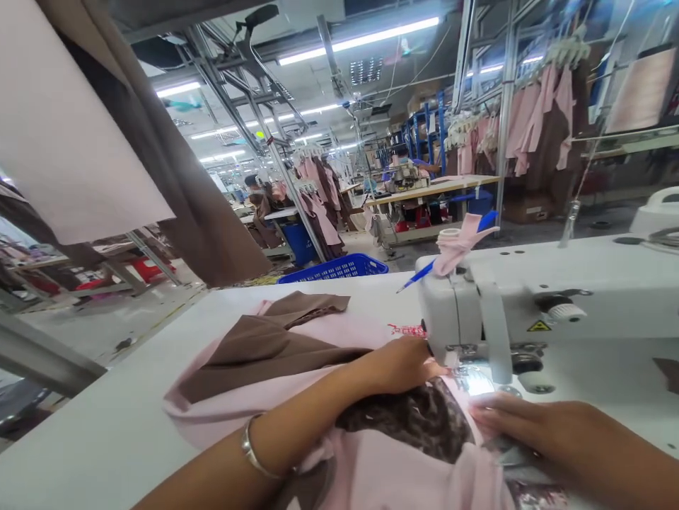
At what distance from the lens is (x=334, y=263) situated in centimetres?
171.7

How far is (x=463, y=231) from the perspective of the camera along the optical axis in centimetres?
15.1

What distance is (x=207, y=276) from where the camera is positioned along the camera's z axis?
18.96 inches

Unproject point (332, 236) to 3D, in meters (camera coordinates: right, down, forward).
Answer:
(-0.063, -0.257, 2.316)

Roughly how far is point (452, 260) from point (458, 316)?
2.11 inches

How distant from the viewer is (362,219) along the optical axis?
9.815 feet

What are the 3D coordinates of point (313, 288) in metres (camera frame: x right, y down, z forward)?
(-0.064, 0.108, 0.561)

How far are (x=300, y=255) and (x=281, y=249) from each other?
504 millimetres

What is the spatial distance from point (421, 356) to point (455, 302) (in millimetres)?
157

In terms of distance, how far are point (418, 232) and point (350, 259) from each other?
1029 millimetres

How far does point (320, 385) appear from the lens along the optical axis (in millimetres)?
224

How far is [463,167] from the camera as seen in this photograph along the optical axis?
205.0cm

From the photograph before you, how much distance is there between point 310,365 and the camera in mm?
280

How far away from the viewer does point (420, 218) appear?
202.7 centimetres

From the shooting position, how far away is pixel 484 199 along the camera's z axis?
1835mm

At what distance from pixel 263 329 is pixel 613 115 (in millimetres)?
623

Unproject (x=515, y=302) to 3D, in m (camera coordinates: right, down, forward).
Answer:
(0.117, 0.042, 0.139)
